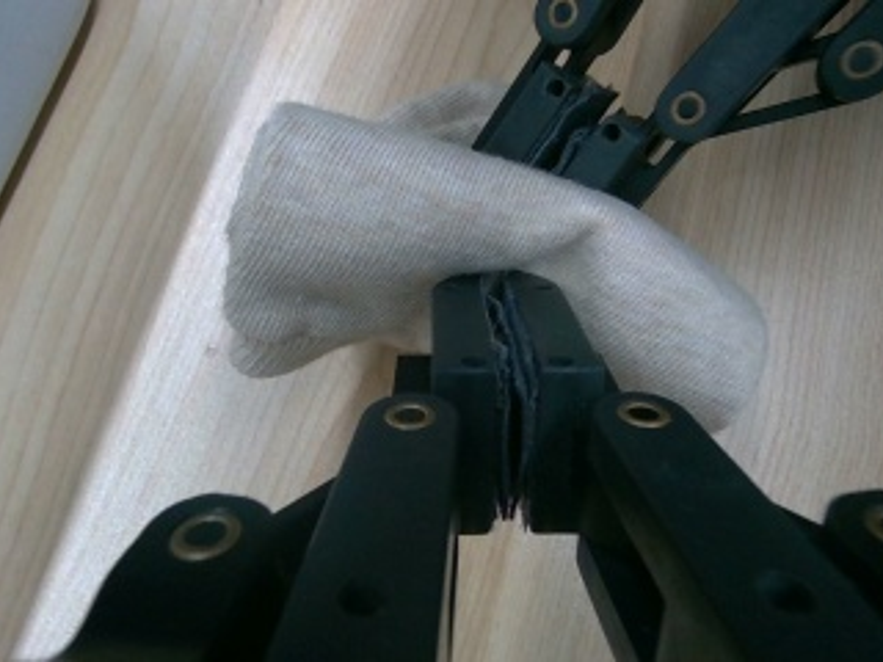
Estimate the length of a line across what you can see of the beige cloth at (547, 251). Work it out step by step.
Physical size ≈ 7.1 cm
Edges: (233, 215), (719, 271)
Size in pixels = √((719 − 233)² + (271 − 215)²) = 489 px
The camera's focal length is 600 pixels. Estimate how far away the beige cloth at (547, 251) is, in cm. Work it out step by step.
Depth = focal length × physical size ÷ size in pixels = 600 × 7.1 ÷ 489 = 8.7 cm
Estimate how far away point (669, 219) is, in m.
0.143
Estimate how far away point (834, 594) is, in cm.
4.6
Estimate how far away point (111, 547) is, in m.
0.128
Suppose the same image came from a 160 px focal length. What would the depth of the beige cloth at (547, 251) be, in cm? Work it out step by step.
Depth = focal length × physical size ÷ size in pixels = 160 × 7.1 ÷ 489 = 2.3 cm
